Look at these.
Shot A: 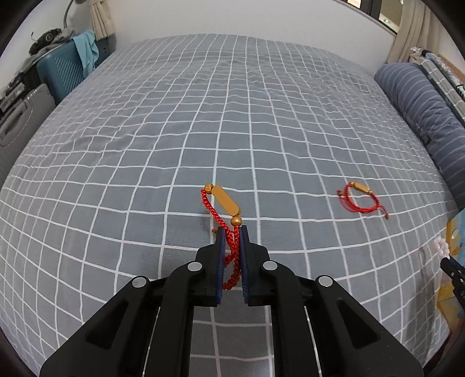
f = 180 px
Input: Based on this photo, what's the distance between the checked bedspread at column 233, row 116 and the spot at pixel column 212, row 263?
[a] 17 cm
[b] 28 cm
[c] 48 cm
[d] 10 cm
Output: [b] 28 cm
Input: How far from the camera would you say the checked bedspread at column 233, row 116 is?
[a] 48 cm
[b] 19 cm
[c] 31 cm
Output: [c] 31 cm
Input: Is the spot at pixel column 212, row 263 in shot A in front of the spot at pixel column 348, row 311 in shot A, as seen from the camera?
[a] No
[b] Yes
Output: [a] No
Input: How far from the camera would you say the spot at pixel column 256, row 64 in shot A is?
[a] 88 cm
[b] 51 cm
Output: [b] 51 cm
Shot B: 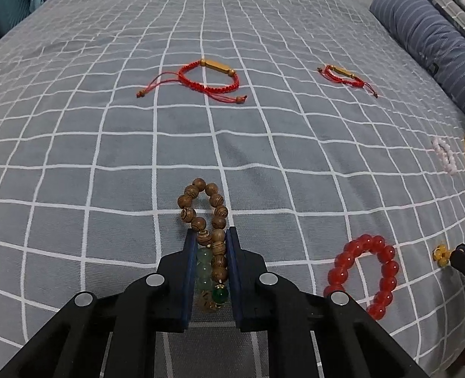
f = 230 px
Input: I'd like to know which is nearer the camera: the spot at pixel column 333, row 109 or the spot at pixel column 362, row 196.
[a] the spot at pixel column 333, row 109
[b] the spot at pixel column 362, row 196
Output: [b] the spot at pixel column 362, row 196
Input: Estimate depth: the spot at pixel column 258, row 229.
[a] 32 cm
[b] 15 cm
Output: [b] 15 cm
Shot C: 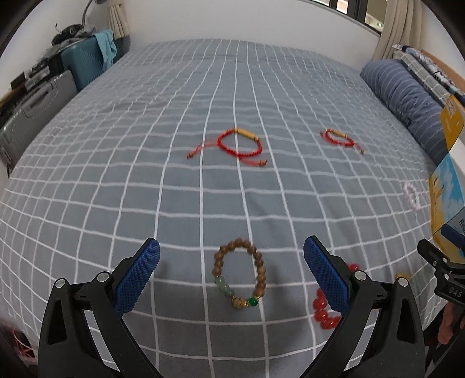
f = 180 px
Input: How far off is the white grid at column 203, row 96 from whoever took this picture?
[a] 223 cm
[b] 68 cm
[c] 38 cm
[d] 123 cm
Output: [c] 38 cm
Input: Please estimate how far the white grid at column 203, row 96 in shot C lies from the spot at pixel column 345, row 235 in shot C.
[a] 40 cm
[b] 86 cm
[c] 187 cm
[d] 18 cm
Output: [a] 40 cm
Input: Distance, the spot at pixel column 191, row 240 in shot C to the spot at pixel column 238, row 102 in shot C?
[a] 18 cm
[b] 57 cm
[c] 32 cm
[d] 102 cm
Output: [c] 32 cm
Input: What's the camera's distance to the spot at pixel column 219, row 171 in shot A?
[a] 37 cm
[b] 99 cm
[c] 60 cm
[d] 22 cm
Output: [d] 22 cm
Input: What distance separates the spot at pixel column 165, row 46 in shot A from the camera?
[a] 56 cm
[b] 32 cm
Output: [a] 56 cm
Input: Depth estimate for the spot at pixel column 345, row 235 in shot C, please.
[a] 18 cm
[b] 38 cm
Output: [a] 18 cm
